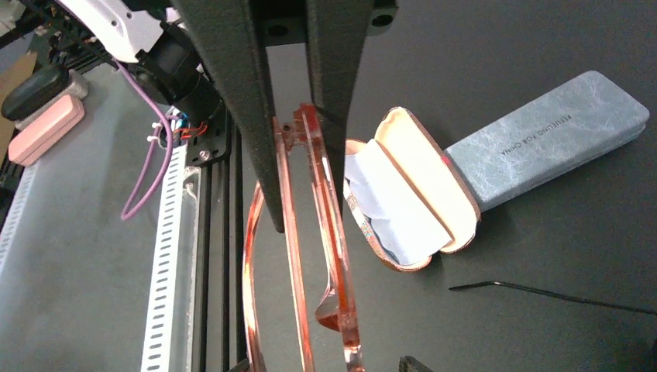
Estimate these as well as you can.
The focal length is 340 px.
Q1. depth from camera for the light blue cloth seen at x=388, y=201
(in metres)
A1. About 0.338 m.

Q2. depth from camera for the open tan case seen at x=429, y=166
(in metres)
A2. About 0.318 m.

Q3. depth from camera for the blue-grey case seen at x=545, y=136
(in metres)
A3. About 0.292 m.

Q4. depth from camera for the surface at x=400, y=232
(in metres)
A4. About 0.318 m.

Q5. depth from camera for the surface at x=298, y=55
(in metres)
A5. About 0.514 m.

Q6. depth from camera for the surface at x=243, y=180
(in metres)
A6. About 0.445 m.

